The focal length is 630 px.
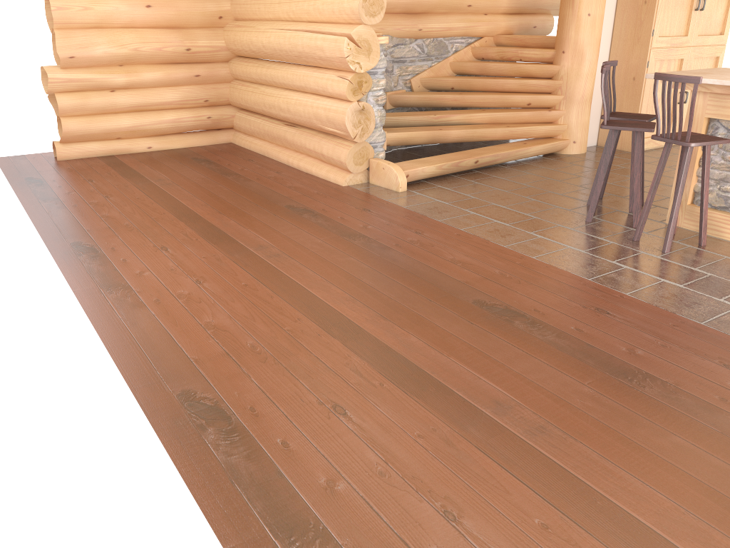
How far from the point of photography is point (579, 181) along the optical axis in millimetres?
7030

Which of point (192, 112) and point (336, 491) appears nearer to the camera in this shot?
point (336, 491)

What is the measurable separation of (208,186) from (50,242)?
6.57ft

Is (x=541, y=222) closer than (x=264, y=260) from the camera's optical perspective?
No

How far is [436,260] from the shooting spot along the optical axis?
477 cm

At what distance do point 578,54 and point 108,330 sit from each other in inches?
266

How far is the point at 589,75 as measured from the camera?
8.09m

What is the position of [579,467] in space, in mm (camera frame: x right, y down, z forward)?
(881, 793, 2600)

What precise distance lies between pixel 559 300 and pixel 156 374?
2.52 m

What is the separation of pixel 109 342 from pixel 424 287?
201 centimetres

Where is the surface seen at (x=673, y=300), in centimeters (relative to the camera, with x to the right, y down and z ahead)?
(201, 17, 412)

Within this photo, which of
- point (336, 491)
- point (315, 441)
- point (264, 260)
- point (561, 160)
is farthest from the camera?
point (561, 160)

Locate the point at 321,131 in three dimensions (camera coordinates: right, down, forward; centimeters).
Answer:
(-50, -166, 738)

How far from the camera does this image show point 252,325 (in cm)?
379

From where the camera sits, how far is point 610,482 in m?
2.51

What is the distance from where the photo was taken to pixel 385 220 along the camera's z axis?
570cm

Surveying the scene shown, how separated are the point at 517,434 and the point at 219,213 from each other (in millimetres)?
3915

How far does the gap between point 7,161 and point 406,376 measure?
696 centimetres

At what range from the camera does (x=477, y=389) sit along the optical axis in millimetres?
3133

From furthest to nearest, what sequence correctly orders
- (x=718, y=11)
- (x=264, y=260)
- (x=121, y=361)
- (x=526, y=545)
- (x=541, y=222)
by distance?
(x=718, y=11) → (x=541, y=222) → (x=264, y=260) → (x=121, y=361) → (x=526, y=545)

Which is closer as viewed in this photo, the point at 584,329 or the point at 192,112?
the point at 584,329

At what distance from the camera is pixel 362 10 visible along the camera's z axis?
241 inches

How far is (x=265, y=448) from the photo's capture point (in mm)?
2711
